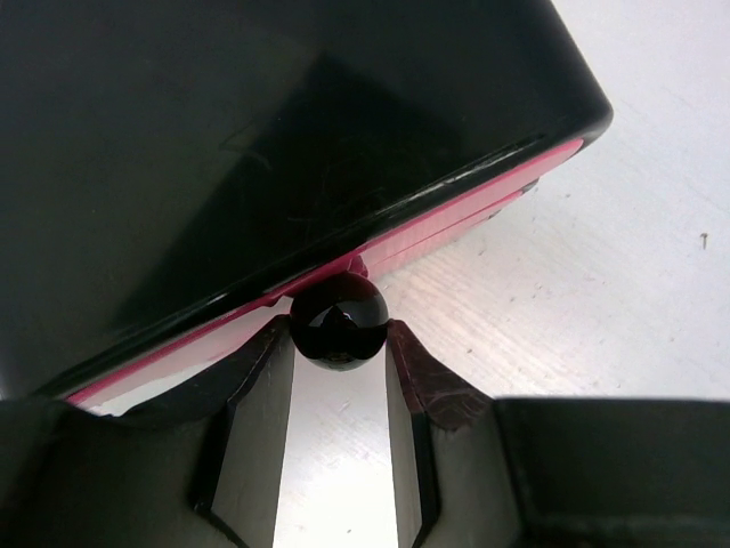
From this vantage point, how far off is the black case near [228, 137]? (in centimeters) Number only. 11.4
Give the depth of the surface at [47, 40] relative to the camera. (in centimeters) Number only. 11.8
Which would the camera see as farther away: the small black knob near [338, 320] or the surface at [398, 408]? small black knob near [338, 320]
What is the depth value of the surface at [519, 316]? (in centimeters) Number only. 28.5
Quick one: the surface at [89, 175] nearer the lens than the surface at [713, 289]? Yes
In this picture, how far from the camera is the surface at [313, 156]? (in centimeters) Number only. 11.3
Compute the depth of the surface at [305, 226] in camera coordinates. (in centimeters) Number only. 11.3
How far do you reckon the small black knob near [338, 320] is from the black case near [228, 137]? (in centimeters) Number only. 6.1
